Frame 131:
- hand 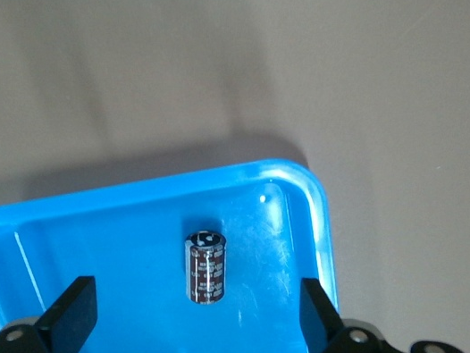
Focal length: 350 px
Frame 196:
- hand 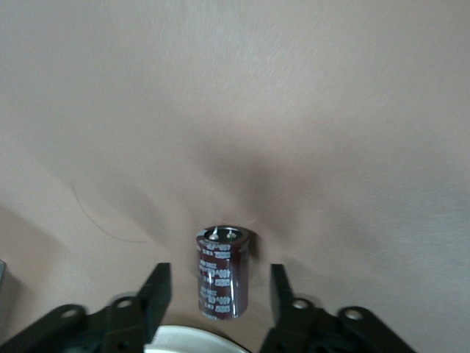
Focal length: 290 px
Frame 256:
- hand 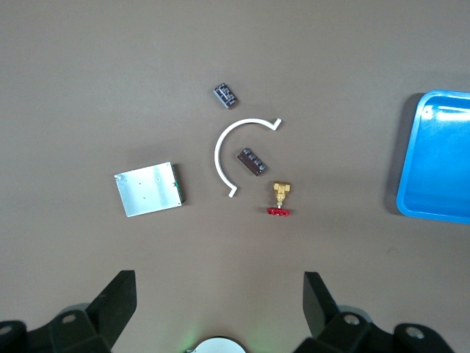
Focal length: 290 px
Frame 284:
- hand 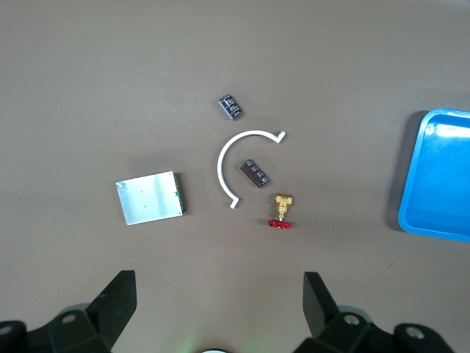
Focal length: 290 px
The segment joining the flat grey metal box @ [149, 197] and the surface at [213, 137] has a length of 190 mm.
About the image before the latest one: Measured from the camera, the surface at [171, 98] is 619 mm away.
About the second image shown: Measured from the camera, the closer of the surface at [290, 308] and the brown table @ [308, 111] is the surface at [290, 308].
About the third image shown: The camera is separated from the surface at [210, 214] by 660 mm.
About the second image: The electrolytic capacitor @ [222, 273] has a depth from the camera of 152 mm.
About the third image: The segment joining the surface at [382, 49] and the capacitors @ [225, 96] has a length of 336 mm.
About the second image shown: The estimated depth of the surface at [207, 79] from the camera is 160 mm.
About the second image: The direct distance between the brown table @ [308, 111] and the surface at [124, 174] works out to 121 mm.
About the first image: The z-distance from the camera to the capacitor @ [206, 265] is 249 mm.
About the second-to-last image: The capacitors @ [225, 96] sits 587 mm from the camera.
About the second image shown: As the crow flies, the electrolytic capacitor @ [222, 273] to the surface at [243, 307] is 28 mm.
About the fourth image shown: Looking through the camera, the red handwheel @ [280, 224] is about 611 mm away.
